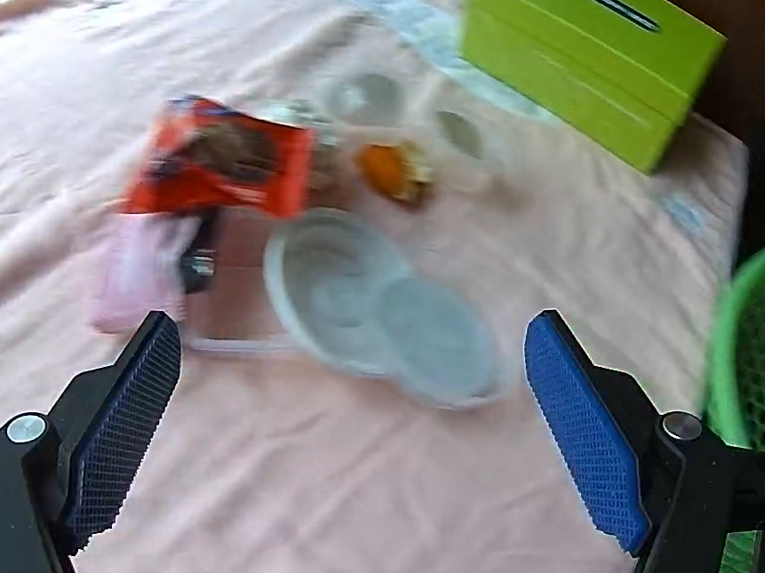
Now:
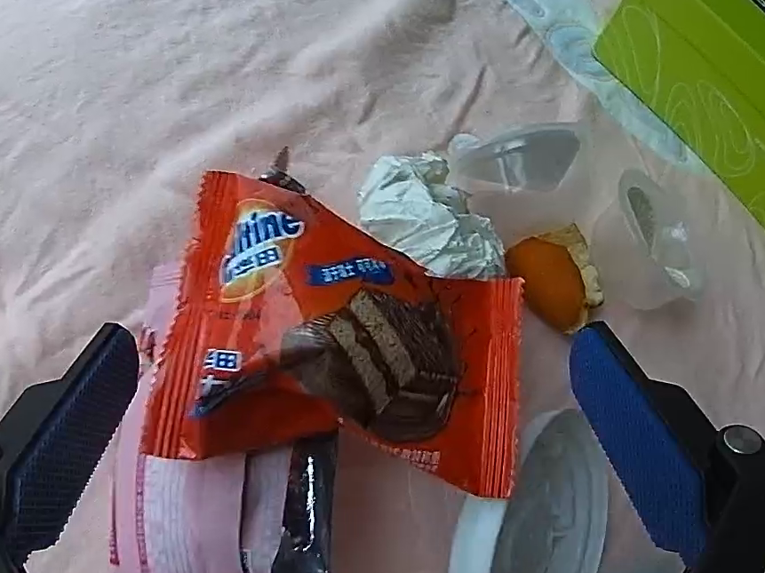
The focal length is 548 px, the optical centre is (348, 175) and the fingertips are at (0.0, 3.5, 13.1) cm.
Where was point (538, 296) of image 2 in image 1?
[375, 175]
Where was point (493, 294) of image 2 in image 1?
[299, 134]
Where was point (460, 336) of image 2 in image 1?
[279, 147]
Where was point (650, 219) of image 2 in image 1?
[475, 137]
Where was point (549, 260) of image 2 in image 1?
[382, 155]
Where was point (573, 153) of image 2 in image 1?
[398, 92]
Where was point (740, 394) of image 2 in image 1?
[580, 258]
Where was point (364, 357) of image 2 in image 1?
[222, 143]
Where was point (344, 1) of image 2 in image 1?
[272, 39]
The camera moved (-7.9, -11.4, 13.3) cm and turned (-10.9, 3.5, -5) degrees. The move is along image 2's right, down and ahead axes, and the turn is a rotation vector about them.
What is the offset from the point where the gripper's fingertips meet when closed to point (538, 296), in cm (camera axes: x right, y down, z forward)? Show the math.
Same point in image 1: (375, 175)
Lens distortion: small
Without the rotation = (375, 175) rotated by (10.9, -3.5, 5) degrees = (346, 71)
Shift in y = 71 − 296 = -225 px
Pixels from centre = 71 − 175 = -104 px
Depth = (focal length × move down − pixels from centre × move ahead) / shift = (548 × (-11.4) − (-104) × 13.3) / (-225) = (-6247.2 − (-1383.2)) / (-225) = -4864 / (-225) = 21.6 cm
Right of the camera ≈ 8.0 cm
Down from the camera ≈ 5.0 cm
Offset = (right, down, depth) − fingertips = (8.0, 5.0, 21.6) − (0.0, 3.5, 13.1) = (8.0, 1.5, 8.5) cm
Between the fingers? no
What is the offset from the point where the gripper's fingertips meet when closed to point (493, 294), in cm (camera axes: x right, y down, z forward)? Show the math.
Same point in image 1: (299, 134)
Lens distortion: small
Without the rotation = (299, 134) rotated by (10.9, -3.5, 5) degrees = (271, 20)
Shift in y = 20 − 294 = -274 px
Pixels from centre = 20 − 175 = -155 px
Depth = (focal length × move down − pixels from centre × move ahead) / shift = (548 × (-11.4) − (-155) × 13.3) / (-274) = (-6247.2 − (-2061.5)) / (-274) = -4185.7 / (-274) = 15.3 cm
Right of the camera ≈ 4.2 cm
Down from the camera ≈ 3.5 cm
Offset = (right, down, depth) − fingertips = (4.2, 3.5, 15.3) − (0.0, 3.5, 13.1) = (4.2, 0.0, 2.2) cm
Between the fingers? no
